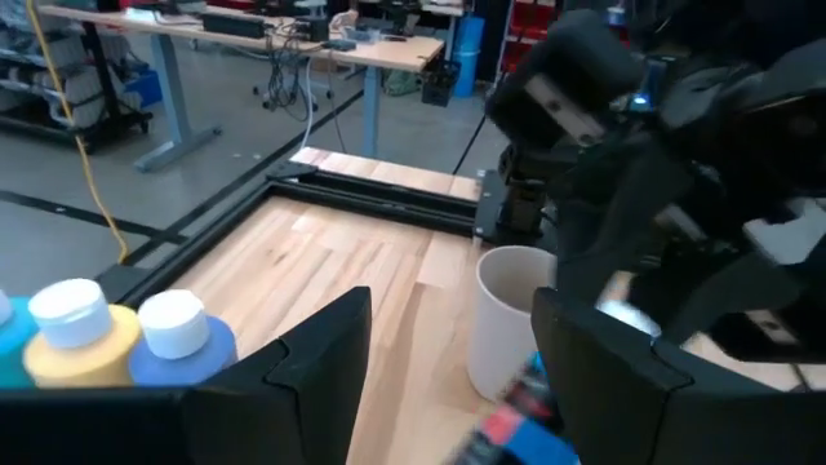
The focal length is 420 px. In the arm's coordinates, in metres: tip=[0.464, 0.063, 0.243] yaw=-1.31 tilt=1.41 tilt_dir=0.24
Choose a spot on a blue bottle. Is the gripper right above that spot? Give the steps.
Blue bottle: pixel (185, 350)
Spot straight below the gripper: below the picture
Error right in the picture ≈ -0.113 m
Error up in the picture ≈ 0.063 m
Picture right, in the arm's axes = (cos(yaw), sin(yaw)) = (cos(-1.31), sin(-1.31)) = (0.258, -0.966)
Picture up, in the arm's axes = (-sin(yaw), cos(yaw)) = (0.966, 0.258)
Move = error right × picture right + error up × picture up = -0.113 × (0.258, -0.966) + 0.063 × (0.966, 0.258) = (0.032, 0.125) m
Target = tip + move = (0.464, 0.063) + (0.032, 0.125) = (0.496, 0.188) m
Distance to move = √(0.032² + 0.125²) = 0.129 m
Lined up (within 0.02 m)? 0.129 ≥ 0.02, so no
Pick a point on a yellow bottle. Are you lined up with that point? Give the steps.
Yellow bottle: pixel (75, 355)
Spot straight below the gripper: below the picture
Error right in the picture ≈ -0.167 m
Error up in the picture ≈ 0.062 m
Picture right, in the arm's axes = (cos(yaw), sin(yaw)) = (cos(-1.31), sin(-1.31)) = (0.258, -0.966)
Picture up, in the arm's axes = (-sin(yaw), cos(yaw)) = (0.966, 0.258)
Move = error right × picture right + error up × picture up = -0.167 × (0.258, -0.966) + 0.062 × (0.966, 0.258) = (0.017, 0.177) m
Target = tip + move = (0.464, 0.063) + (0.017, 0.177) = (0.481, 0.240) m
Distance to move = √(0.017² + 0.177²) = 0.178 m
Lined up (within 0.02 m)? 0.178 ≥ 0.02, so no
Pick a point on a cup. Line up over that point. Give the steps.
Cup: pixel (514, 269)
Spot straight below the gripper: below the picture
Error right in the picture ≈ 0.087 m
Error up in the picture ≈ 0.211 m
Picture right, in the arm's axes = (cos(yaw), sin(yaw)) = (cos(-1.31), sin(-1.31)) = (0.258, -0.966)
Picture up, in the arm's axes = (-sin(yaw), cos(yaw)) = (0.966, 0.258)
Move = error right × picture right + error up × picture up = 0.087 × (0.258, -0.966) + 0.211 × (0.966, 0.258) = (0.226, -0.030) m
Target = tip + move = (0.464, 0.063) + (0.226, -0.030) = (0.690, 0.033) m
Distance to move = √(0.226² + (-0.030)²) = 0.228 m
Lined up before moving (within 0.02 m)? 0.228 ≥ 0.02, so no
